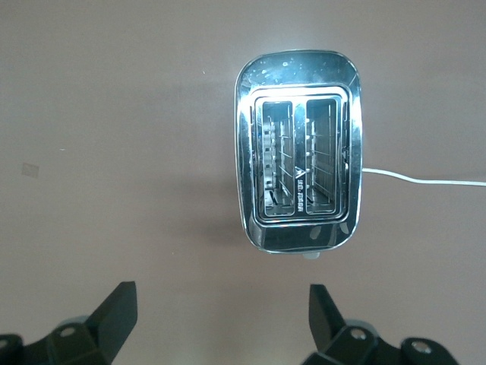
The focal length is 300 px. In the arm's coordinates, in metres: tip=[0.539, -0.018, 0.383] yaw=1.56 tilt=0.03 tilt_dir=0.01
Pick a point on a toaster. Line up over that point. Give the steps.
Toaster: pixel (298, 182)
Where the gripper would land: (236, 184)
Offset right in the picture: about 0.080 m
Offset up in the picture: about 0.030 m
Picture right, in the arm's axes = (cos(yaw), sin(yaw)) = (cos(1.56), sin(1.56)) = (0.011, 1.000)
Picture up, in the arm's axes = (-sin(yaw), cos(yaw)) = (-1.000, 0.011)
Move = offset right * picture right + offset up * picture up = 0.080 * (0.011, 1.000) + 0.030 * (-1.000, 0.011) = (-0.029, 0.080) m
Goal = tip + move = (0.539, -0.018) + (-0.029, 0.080) = (0.510, 0.062) m
Length of the move = sqrt((-0.029)^2 + 0.080^2) = 0.085 m
Lined up before moving (within 0.02 m)? 0.085 >= 0.02, so no
